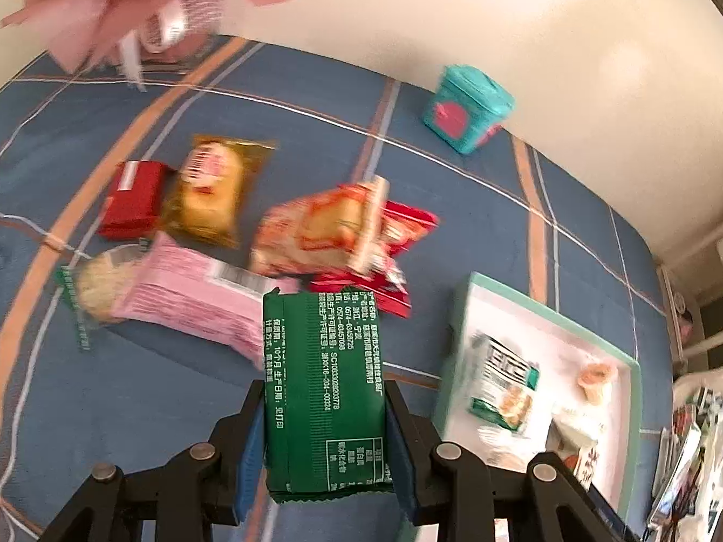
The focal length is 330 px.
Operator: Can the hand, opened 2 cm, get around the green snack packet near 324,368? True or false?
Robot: False
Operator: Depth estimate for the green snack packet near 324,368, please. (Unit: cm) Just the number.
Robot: 10.4
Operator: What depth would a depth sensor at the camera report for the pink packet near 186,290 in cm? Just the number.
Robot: 17.6
